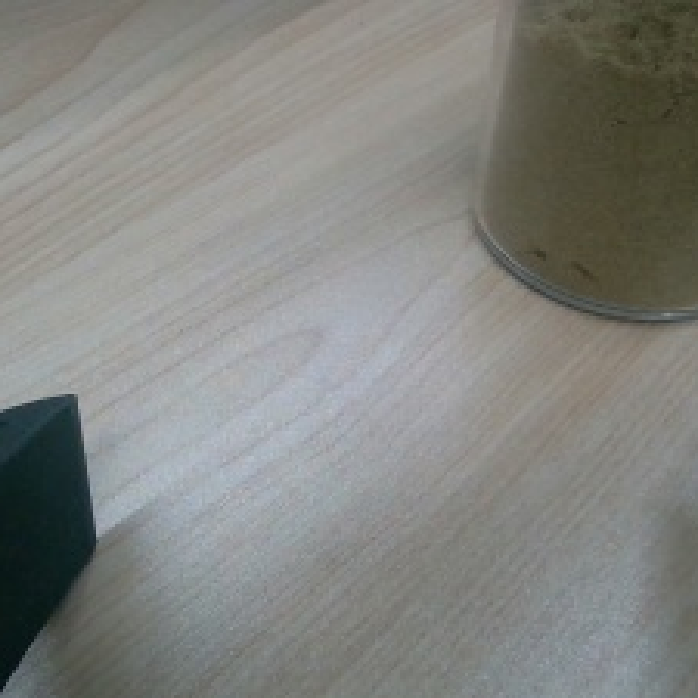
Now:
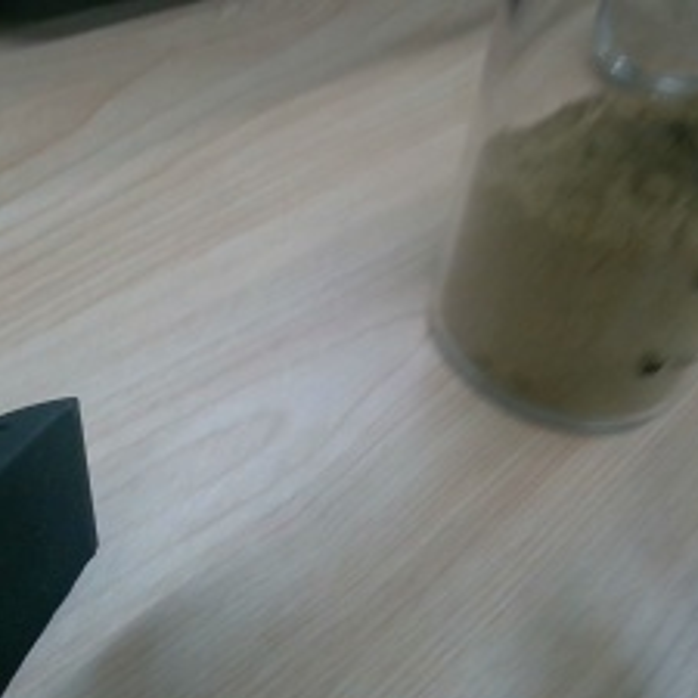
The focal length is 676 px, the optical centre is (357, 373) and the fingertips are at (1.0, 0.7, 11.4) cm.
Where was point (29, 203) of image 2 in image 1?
[33, 142]
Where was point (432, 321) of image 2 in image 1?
[476, 221]
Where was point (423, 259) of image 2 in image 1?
[460, 158]
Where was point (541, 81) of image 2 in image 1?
out of view
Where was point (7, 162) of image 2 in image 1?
[7, 104]
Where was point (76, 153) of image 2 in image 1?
[77, 89]
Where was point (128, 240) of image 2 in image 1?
[140, 169]
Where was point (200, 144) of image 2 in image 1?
[208, 67]
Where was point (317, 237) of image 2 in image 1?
[343, 147]
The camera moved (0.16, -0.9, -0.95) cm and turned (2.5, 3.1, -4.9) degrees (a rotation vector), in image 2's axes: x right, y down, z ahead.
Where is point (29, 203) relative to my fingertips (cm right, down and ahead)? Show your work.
Match in image 1: (33, 142)
Lens distortion: small
Without the rotation = (33, 142) rotated by (-2.5, -3.1, 4.9) degrees = (12, 140)
Parallax in y = 140 − 203 = -63 px
Pixels from centre = 140 − 373 = -233 px
Depth = (focal length × move down − pixels from centre × move ahead) ÷ parallax = (676 × (-0.9) − (-233) × (-0.95)) ÷ (-63) = (-608.4 − 221.35) ÷ (-63) = -829.75 ÷ (-63) = 13.2 cm
Right of the camera = (x − centre x) × depth ÷ focal length = (29 − 357) × 13.2 ÷ 676 = -6.4 cm
Down from the camera = (y − centre y) × depth ÷ focal length = (203 − 373) × 13.2 ÷ 676 = -3.3 cm
From the fingertips = (right, down, depth) − fingertips = (-6.4, -3.3, 13.2) − (1.0, 0.7, 11.4) = (-7.4, -4.0, 1.8) cm
Between the fingers? no
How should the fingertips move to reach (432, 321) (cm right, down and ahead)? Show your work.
Match in image 1: (476, 221)
Lens distortion: small
Without the rotation = (476, 221) rotated by (-2.5, -3.1, 4.9) degrees = (449, 262)
Parallax in y = 262 − 321 = -59 px
Pixels from centre = 262 − 373 = -111 px
Depth = (focal length × move down − pixels from centre × move ahead) ÷ parallax = (676 × (-0.9) − (-111) × (-0.95)) ÷ (-59) = (-608.4 − 105.45) ÷ (-59) = -713.85 ÷ (-59) = 12.1 cm
Right of the camera = (x − centre x) × depth ÷ focal length = (432 − 357) × 12.1 ÷ 676 = 1.3 cm
Down from the camera = (y − centre y) × depth ÷ focal length = (321 − 373) × 12.1 ÷ 676 = -0.9 cm
From the fingertips = (right, down, depth) − fingertips = (1.3, -0.9, 12.1) − (1.0, 0.7, 11.4) = (0.3, -1.6, 0.7) cm
Between the fingers? maybe
